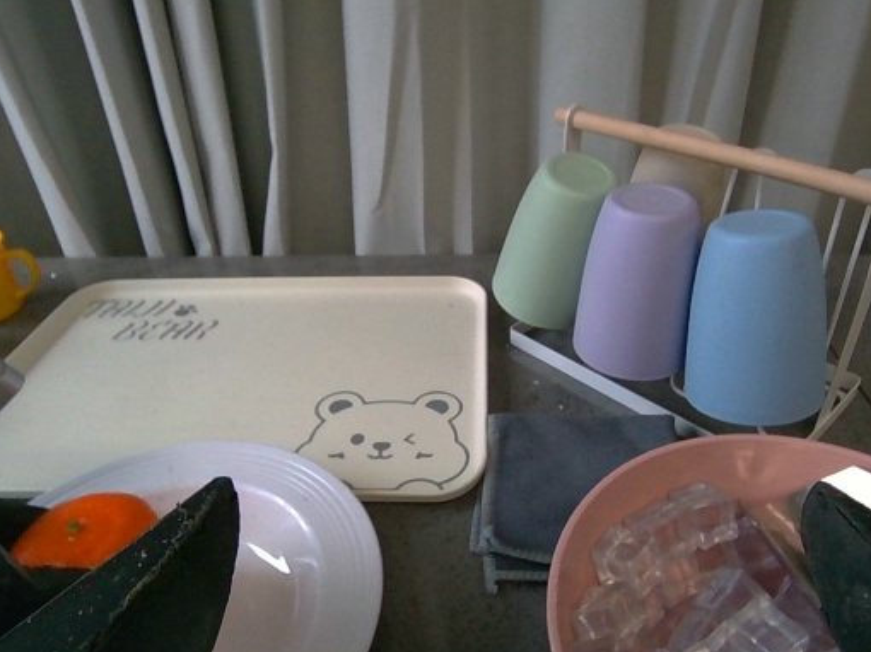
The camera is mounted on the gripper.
As the wrist camera sees it, which direction, right or left, brings the gripper toward contact with the orange at pixel (82, 531)? left
In an image editor, if I drag the orange at pixel (82, 531) horizontally until it overlaps the gripper, which direction, right or left, do I drag? right
If I flick the plate at pixel (299, 622) sideways toward whichever left-or-right border of the image is farthest, does it go right or left? right
To drag the plate at pixel (299, 622) toward the middle of the image, which side of it do you hold, left or right? right
